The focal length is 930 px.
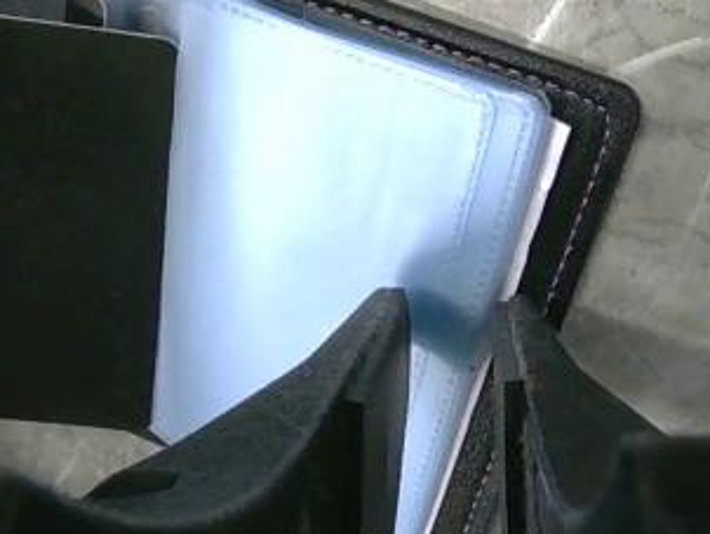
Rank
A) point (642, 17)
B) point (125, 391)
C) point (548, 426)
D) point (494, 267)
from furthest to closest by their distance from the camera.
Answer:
point (125, 391) > point (494, 267) > point (642, 17) > point (548, 426)

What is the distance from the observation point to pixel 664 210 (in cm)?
13.6

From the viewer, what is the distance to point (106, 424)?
193mm

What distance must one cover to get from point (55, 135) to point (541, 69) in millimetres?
82

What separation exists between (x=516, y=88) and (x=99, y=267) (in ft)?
0.27

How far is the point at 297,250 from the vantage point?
0.526 feet

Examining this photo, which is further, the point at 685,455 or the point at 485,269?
the point at 485,269

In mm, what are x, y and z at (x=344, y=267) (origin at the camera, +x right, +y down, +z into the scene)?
(-1, 0, 158)

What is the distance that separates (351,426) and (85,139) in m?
0.09

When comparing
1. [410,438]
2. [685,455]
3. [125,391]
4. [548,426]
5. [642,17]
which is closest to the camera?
[685,455]

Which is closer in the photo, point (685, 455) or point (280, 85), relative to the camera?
point (685, 455)

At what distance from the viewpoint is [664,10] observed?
0.406 feet

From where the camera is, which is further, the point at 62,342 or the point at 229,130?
the point at 62,342

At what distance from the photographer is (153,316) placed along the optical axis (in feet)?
0.59

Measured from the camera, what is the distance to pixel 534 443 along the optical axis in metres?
0.09

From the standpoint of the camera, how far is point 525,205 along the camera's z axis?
0.14 metres

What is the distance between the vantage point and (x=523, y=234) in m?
0.14

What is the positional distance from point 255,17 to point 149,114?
0.03 meters

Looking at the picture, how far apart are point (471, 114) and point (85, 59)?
0.208 ft

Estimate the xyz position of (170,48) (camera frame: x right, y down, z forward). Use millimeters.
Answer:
(-29, -35, 152)

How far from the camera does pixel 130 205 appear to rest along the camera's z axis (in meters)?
0.17

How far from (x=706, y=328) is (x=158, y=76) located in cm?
9.7

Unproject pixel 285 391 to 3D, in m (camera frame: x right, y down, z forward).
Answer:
(-0.007, 0.014, 0.105)
